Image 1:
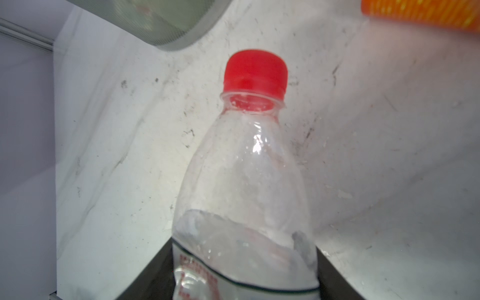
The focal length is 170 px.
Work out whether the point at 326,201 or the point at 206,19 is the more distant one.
the point at 206,19
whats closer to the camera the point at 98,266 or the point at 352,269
the point at 352,269
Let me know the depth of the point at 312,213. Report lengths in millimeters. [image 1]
about 139 millimetres
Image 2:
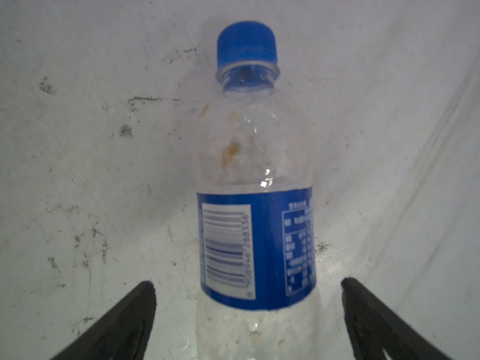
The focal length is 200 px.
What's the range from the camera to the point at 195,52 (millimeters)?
about 127 millimetres
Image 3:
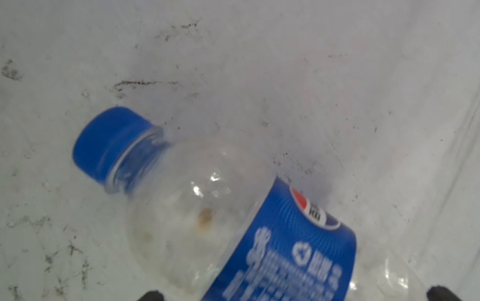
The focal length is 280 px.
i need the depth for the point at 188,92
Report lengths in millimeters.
about 158 millimetres
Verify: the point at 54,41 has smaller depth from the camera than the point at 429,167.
no
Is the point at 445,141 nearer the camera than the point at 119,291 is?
yes
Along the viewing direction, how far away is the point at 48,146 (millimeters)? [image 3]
about 168 millimetres
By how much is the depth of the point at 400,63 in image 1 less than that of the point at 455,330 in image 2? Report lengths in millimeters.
23 millimetres
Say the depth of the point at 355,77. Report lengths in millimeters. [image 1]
about 127 millimetres
